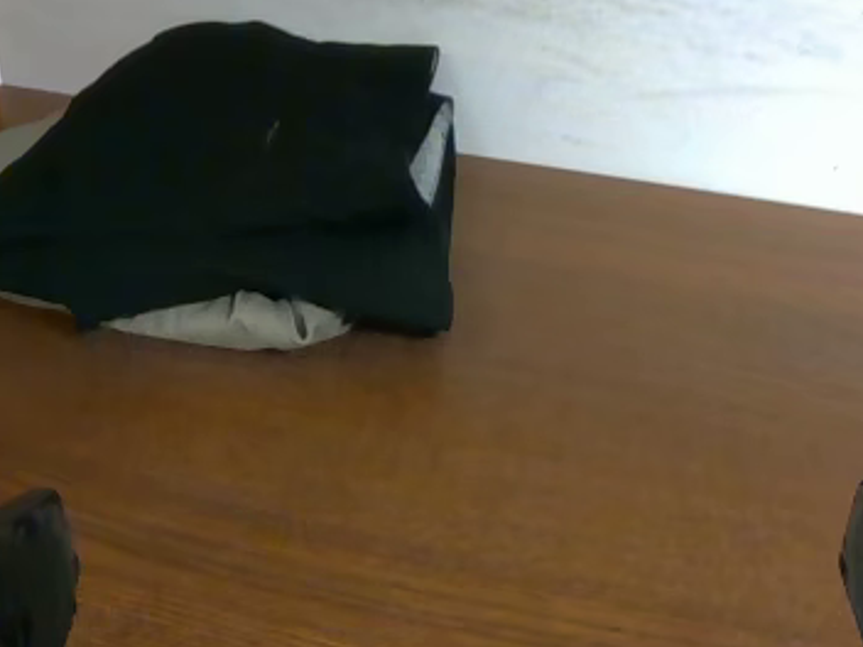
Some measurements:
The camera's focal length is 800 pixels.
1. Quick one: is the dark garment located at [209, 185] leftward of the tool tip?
Yes
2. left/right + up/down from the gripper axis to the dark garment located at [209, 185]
14.6cm to the left; 9.5cm down
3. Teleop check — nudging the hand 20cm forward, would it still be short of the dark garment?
Yes
